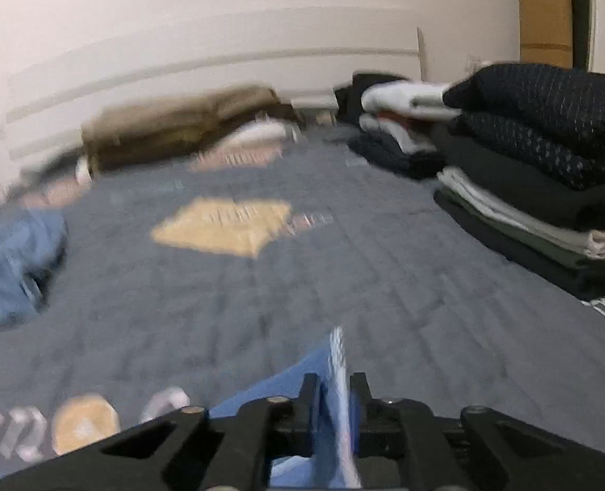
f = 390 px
<question>Please tell me whether pixel (354,101) or pixel (585,286) is farther from the camera.</question>
<answer>Pixel (354,101)</answer>
<question>Checking: how far is pixel (536,236) from my camera right now?</question>
<answer>Roughly 36.1 cm</answer>
<question>If I'm looking through this camera, how far away is pixel (108,83)?</question>
<answer>Roughly 124.7 cm</answer>
